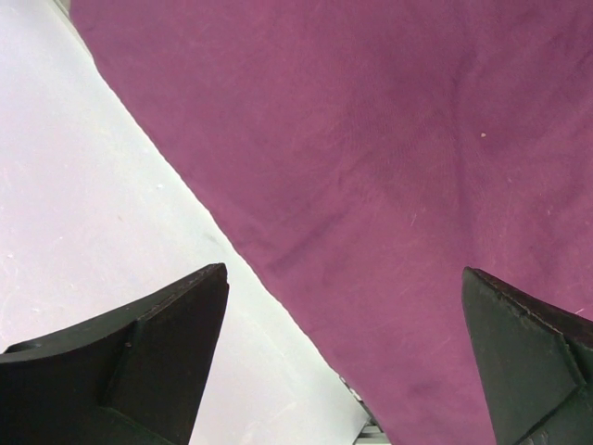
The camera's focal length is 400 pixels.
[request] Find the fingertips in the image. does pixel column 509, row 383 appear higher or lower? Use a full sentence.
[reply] In the image, pixel column 509, row 383 appears lower than the fingertips.
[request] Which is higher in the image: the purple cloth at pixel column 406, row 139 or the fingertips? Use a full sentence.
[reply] In the image, the purple cloth at pixel column 406, row 139 appears higher than the fingertips.
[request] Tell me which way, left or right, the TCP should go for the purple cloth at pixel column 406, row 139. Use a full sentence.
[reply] Measured against the claw, the purple cloth at pixel column 406, row 139 lies right.
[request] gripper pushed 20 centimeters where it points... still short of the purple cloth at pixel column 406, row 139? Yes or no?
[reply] No.
